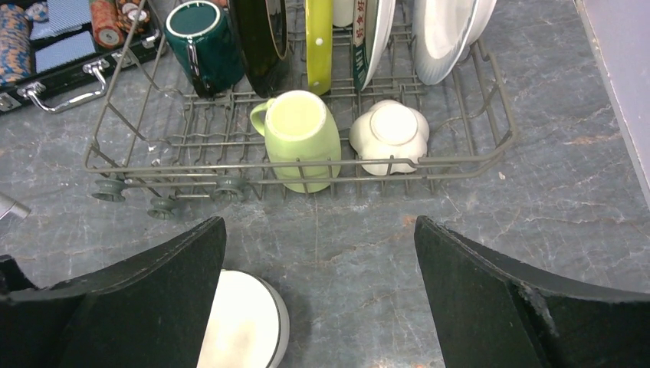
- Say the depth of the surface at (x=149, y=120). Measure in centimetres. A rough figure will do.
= 47
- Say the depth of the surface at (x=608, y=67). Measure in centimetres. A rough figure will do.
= 47
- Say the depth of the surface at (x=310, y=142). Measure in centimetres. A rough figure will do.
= 31
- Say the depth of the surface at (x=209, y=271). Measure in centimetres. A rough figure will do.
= 13
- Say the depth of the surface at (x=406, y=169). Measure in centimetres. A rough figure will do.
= 37
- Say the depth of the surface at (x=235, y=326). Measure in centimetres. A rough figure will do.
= 29
